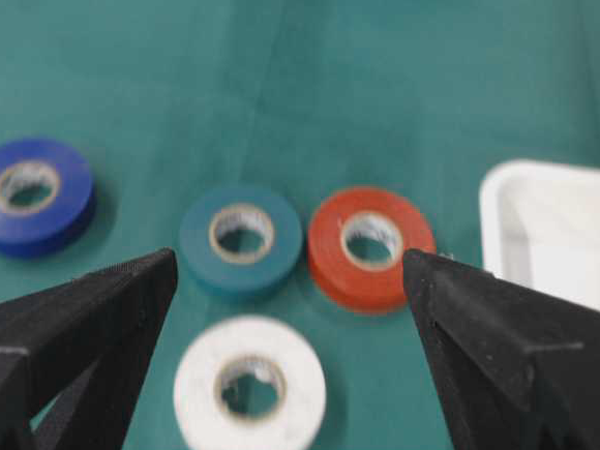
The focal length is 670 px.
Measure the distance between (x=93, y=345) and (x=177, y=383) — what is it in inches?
8.90

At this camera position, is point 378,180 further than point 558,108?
No

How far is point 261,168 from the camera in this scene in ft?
1.394

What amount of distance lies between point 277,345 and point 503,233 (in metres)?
0.156

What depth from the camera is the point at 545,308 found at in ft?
0.339

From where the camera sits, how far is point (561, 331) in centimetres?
9.3

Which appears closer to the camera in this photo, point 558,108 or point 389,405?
point 389,405

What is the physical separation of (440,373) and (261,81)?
0.366 m

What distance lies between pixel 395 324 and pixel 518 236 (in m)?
0.098

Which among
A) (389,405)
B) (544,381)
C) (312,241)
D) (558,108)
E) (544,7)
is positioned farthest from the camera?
(544,7)

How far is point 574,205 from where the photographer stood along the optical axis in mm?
400

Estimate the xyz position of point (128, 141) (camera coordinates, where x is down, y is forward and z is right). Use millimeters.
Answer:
(-53, 428, -109)

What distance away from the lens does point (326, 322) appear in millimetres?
371

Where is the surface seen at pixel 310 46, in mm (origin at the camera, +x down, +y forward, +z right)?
(-130, 490, 8)

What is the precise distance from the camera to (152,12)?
0.496 m

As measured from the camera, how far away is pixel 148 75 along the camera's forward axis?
0.462 m

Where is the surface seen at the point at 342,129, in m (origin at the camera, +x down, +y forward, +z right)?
(-0.063, 0.448, 0.029)

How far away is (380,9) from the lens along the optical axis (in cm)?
51.8

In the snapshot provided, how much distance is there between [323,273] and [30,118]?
0.718 feet

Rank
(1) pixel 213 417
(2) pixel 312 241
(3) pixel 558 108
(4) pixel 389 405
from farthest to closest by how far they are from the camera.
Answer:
1. (3) pixel 558 108
2. (2) pixel 312 241
3. (4) pixel 389 405
4. (1) pixel 213 417

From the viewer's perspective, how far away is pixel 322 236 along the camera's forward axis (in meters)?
0.381

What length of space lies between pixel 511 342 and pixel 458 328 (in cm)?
2.2

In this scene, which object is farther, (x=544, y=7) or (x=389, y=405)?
(x=544, y=7)
